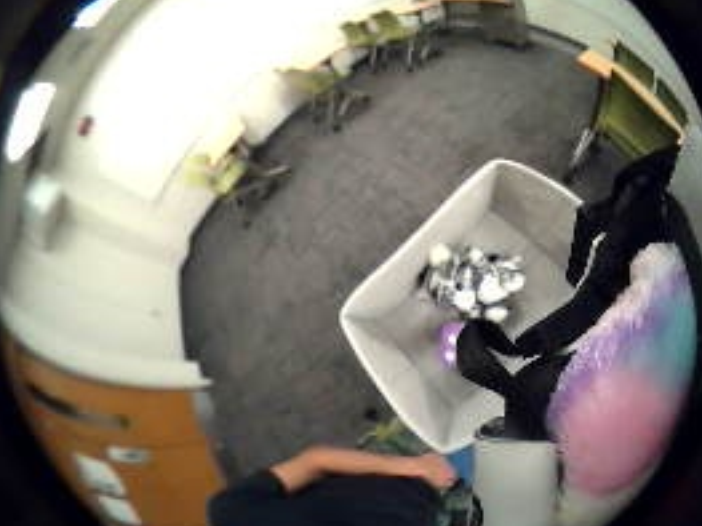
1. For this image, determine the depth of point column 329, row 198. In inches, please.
Looks like 65.0 in.
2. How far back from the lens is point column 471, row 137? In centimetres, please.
The camera is 118.3 cm from point column 471, row 137.
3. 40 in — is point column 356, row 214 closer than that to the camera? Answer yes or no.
No
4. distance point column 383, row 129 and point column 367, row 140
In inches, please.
Somewhere around 6.9 in.
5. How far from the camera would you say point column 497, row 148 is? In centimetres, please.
Approximately 107.0 cm.
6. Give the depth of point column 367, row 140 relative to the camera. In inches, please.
Depth: 64.8 in.
